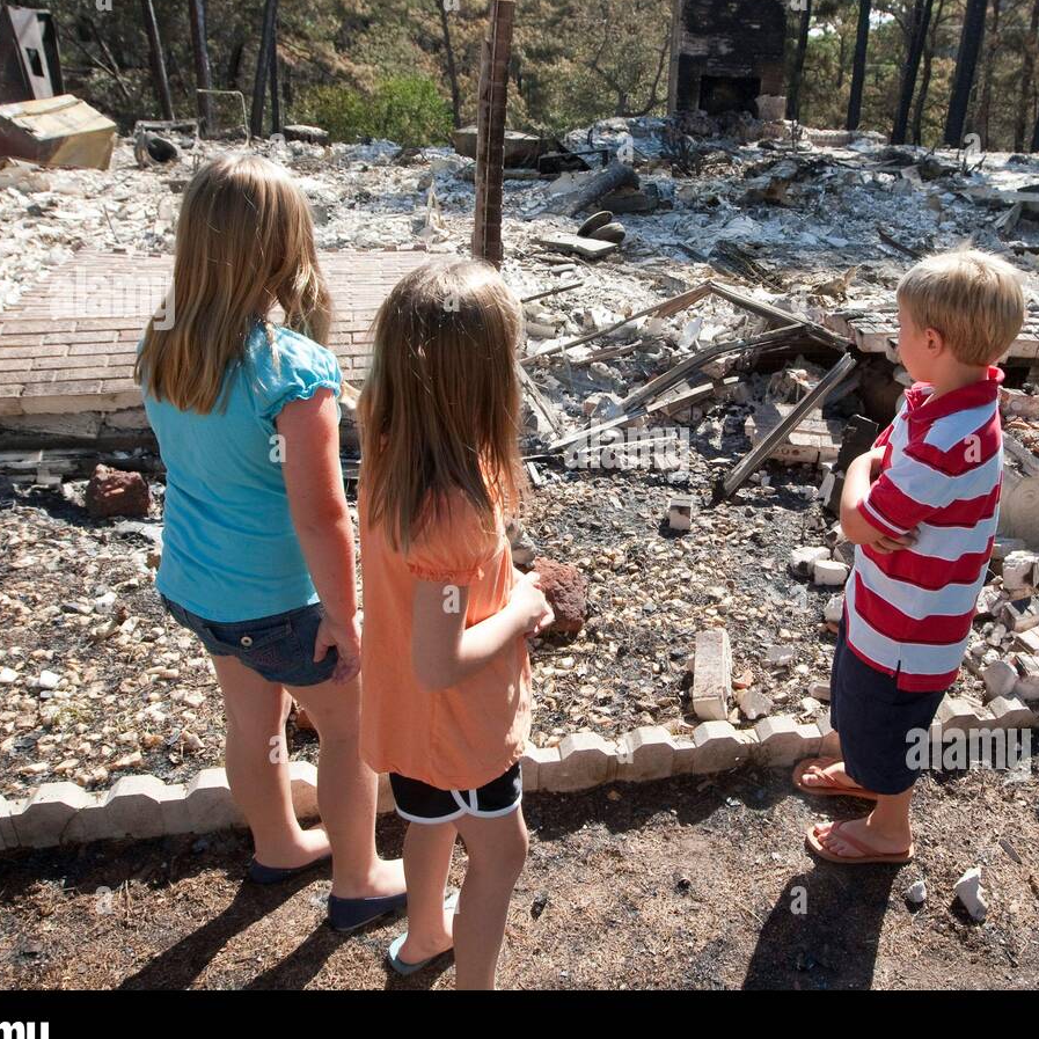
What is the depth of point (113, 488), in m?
4.516
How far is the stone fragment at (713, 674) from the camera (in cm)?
344.5
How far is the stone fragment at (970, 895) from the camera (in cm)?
257.8
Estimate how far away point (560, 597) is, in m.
3.818
